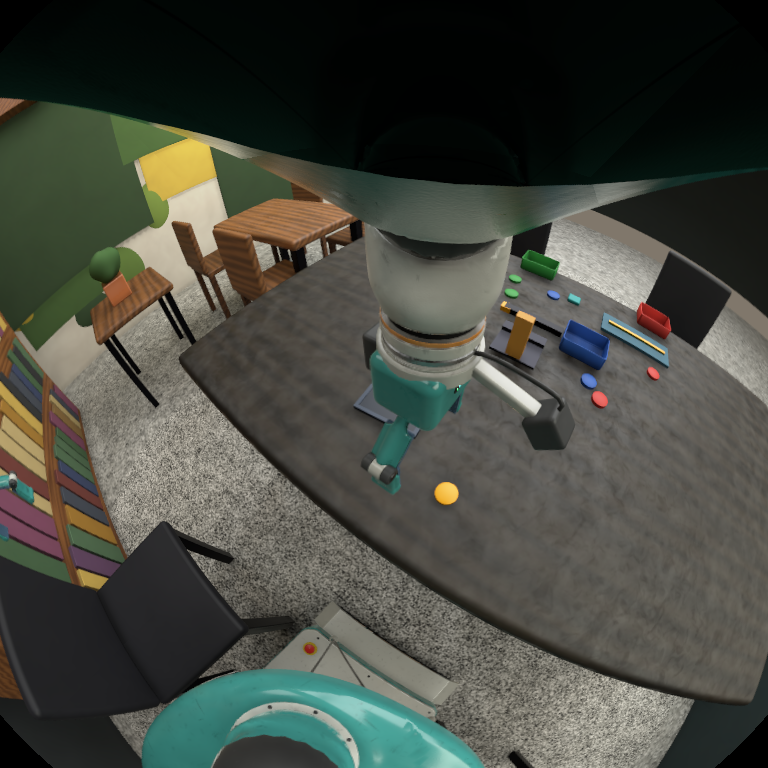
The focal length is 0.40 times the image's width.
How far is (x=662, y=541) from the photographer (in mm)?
365

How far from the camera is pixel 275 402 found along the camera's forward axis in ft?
2.076

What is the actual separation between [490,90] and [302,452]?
573mm

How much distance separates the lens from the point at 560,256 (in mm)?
2683

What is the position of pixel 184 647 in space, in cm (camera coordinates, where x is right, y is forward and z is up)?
(-53.5, 47.2, -70.7)

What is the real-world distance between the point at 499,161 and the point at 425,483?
0.492 meters

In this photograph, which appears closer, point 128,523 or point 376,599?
point 376,599

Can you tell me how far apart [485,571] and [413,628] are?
2.599ft

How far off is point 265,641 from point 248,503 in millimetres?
632

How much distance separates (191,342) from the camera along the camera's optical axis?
1.659 m

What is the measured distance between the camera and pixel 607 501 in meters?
0.444

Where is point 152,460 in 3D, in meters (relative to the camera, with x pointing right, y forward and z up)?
(-1.327, 1.363, -0.438)

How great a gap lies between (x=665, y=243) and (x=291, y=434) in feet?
21.918

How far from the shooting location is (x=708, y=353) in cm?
173.1

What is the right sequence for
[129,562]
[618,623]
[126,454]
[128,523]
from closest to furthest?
1. [618,623]
2. [129,562]
3. [128,523]
4. [126,454]

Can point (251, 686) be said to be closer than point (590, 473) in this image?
Yes

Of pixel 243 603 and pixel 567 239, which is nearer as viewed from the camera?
pixel 243 603

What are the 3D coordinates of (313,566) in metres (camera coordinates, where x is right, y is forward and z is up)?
(-0.284, 1.059, -0.736)

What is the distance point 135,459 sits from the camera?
4.465ft

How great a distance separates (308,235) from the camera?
1.457m

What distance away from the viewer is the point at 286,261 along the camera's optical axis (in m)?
1.718

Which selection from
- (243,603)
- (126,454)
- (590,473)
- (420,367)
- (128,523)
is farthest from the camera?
(126,454)

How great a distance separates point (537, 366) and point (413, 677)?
1028 mm
